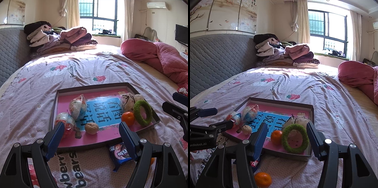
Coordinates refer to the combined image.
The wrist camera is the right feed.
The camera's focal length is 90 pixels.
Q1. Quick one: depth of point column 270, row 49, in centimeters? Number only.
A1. 124.2

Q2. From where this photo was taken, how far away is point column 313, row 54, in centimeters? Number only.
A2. 112.0

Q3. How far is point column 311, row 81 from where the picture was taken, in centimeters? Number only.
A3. 64.0

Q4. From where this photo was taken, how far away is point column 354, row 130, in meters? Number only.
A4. 0.220

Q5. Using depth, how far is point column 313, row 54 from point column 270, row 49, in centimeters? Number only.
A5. 65.2

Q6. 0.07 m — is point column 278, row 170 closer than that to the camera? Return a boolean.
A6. False

